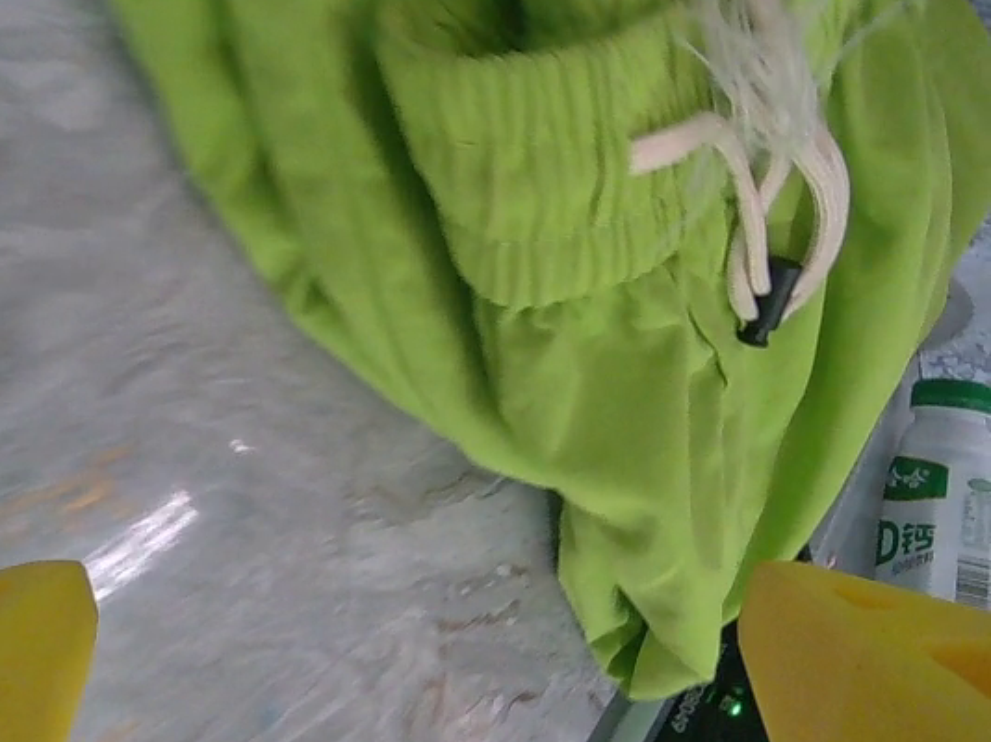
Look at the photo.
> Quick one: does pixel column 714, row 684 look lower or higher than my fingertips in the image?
Lower
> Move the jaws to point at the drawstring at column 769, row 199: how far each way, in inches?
3.3 in right and 1.0 in up
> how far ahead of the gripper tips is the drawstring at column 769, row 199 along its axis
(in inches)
Approximately 4.0 in
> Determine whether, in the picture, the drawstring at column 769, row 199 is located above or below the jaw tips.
Above
